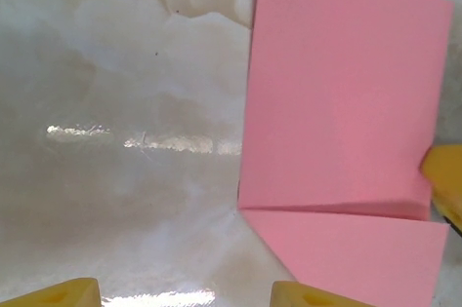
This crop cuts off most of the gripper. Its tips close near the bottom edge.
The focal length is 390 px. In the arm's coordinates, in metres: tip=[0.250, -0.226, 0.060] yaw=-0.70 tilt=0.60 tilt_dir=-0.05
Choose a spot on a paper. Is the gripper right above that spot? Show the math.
Paper: pixel (349, 53)
Where the gripper would land: (119, 241)
Offset right in the picture ≈ 0.108 m
Offset up in the picture ≈ 0.073 m
Picture right, in the arm's axes = (cos(yaw), sin(yaw)) = (cos(-0.70), sin(-0.70)) = (0.765, -0.644)
Picture up, in the arm's axes = (-sin(yaw), cos(yaw)) = (0.644, 0.765)
Move = offset right × picture right + offset up × picture up = 0.108 × (0.765, -0.644) + 0.073 × (0.644, 0.765) = (0.130, -0.014) m
Goal = tip + move = (0.250, -0.226) + (0.130, -0.014) = (0.380, -0.240) m
Distance to move = √(0.130² + (-0.014)²) = 0.131 m
Lined up (within 0.02 m)? 0.131 ≥ 0.02, so no
